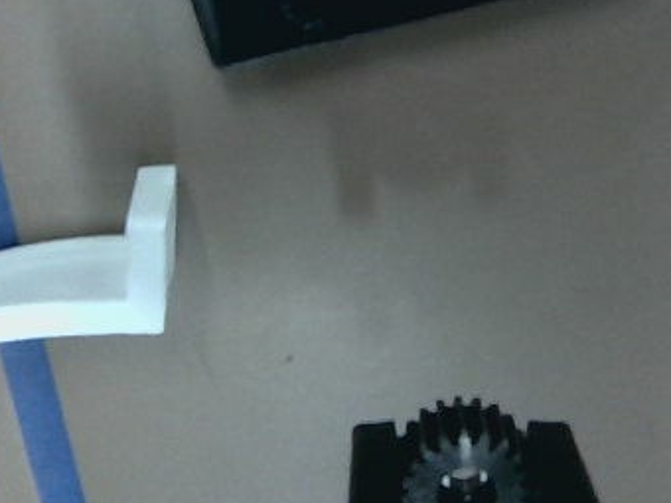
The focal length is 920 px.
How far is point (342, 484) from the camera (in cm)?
22.0
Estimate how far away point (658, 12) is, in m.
0.190
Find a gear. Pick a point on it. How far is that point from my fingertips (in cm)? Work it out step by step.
Where the fingertips would meet: at (461, 479), depth: about 16.0 cm
Gear: at (460, 488), depth: about 13.8 cm
Forward = object depth - fingertip depth = 13.8 - 16.0 = -2.2 cm
Right of the fingertips: about -0.2 cm
Down from the fingertips: about -0.7 cm
Total distance = sqrt(forward^2 + right^2 + down^2) = sqrt((-2.2)^2 + (-0.2)^2 + (-0.7)^2) = 2.3 cm
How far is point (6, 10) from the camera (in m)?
0.176
